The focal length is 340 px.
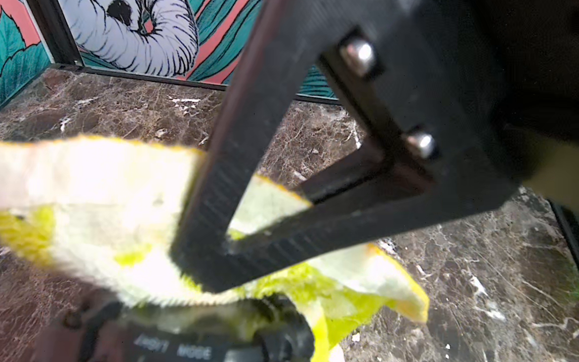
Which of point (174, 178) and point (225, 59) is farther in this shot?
point (225, 59)

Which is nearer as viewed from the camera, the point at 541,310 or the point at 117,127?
the point at 541,310

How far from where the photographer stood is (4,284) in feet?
1.034

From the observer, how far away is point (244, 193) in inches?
2.76

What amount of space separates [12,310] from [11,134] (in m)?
0.246

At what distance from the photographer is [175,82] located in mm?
548

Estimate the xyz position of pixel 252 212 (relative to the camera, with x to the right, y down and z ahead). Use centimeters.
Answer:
(-0.8, 0.7, 7.8)

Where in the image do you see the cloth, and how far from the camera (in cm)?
(79, 197), 6.8 cm

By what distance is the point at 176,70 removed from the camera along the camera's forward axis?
0.611m

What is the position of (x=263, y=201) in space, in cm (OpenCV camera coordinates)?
(-0.6, 0.5, 7.8)

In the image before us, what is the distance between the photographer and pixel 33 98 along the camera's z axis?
19.63 inches

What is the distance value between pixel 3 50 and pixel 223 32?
0.315 meters

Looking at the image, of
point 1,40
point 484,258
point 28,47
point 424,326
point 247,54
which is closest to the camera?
point 247,54

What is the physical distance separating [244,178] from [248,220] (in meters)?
0.014

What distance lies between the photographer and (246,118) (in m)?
0.062

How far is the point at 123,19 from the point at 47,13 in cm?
11.0

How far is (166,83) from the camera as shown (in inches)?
21.26

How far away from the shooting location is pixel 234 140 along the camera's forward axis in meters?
0.064
